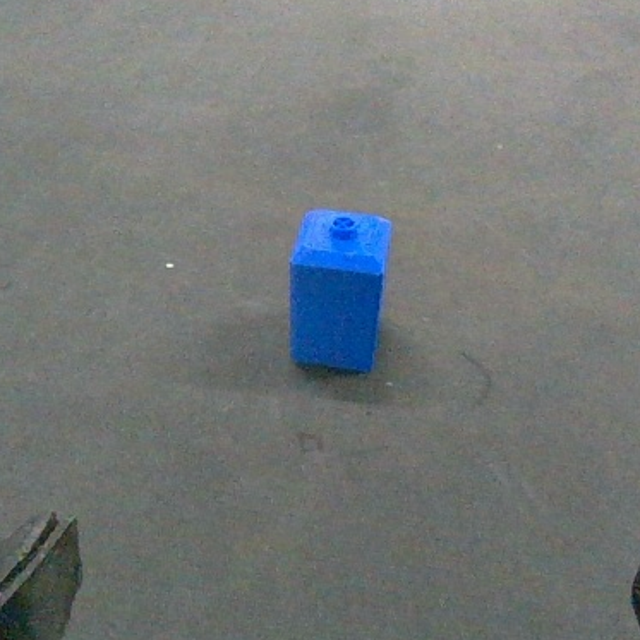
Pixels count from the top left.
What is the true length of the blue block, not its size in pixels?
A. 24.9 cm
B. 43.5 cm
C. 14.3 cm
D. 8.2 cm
D. 8.2 cm
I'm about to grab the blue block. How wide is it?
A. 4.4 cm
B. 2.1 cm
A. 4.4 cm
